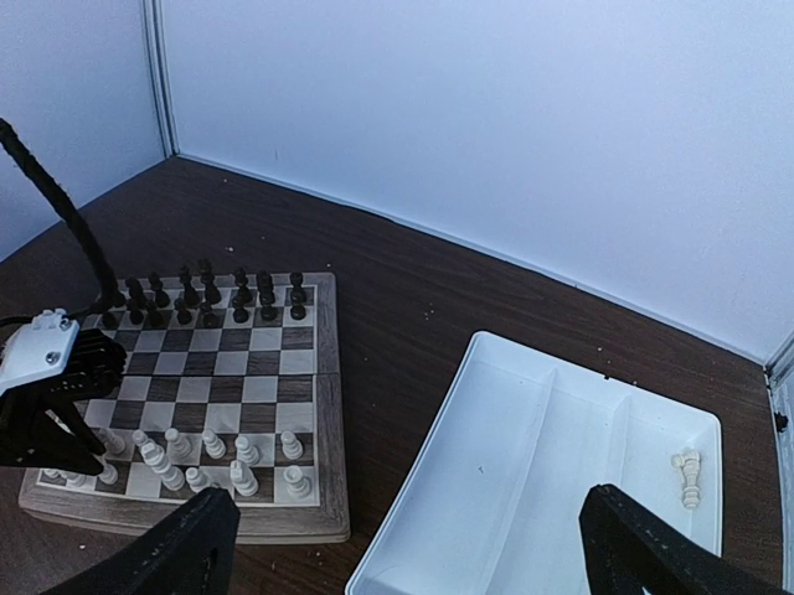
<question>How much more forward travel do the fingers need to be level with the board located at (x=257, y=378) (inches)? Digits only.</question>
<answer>9.0</answer>
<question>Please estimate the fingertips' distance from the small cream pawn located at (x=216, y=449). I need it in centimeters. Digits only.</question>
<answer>25.2</answer>
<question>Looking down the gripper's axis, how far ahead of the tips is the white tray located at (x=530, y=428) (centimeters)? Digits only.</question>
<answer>21.8</answer>
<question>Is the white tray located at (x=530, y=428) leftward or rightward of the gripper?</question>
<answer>right</answer>
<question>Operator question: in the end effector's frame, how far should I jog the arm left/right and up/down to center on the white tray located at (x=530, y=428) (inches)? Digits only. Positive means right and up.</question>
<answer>4.5, -6.7</answer>
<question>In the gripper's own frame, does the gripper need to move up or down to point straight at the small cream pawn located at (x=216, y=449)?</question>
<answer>down</answer>
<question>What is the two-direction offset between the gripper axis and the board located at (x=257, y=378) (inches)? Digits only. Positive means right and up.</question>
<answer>-5.1, -4.8</answer>
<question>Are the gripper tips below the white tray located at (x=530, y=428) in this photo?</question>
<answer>yes</answer>
